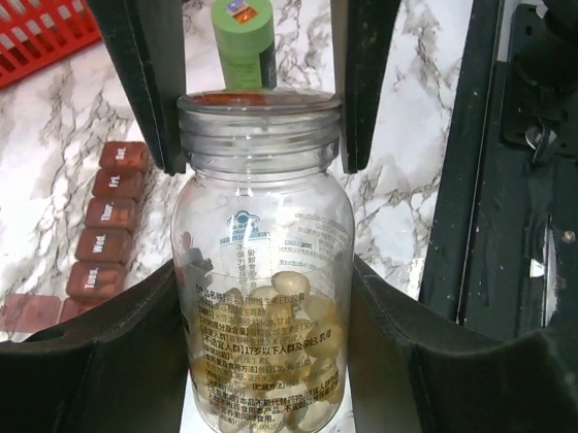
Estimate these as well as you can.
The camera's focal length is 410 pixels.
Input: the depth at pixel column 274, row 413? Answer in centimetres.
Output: Depth: 10.7 centimetres.
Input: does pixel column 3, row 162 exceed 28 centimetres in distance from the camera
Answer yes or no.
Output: yes
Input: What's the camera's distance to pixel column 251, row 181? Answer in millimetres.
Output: Close to 89 millimetres.
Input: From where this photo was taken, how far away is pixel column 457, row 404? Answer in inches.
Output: It's 2.1 inches away.
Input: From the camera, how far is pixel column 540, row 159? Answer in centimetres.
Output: Estimated at 37.5 centimetres.
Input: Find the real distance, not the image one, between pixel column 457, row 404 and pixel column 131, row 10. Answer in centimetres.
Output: ~8.0 centimetres
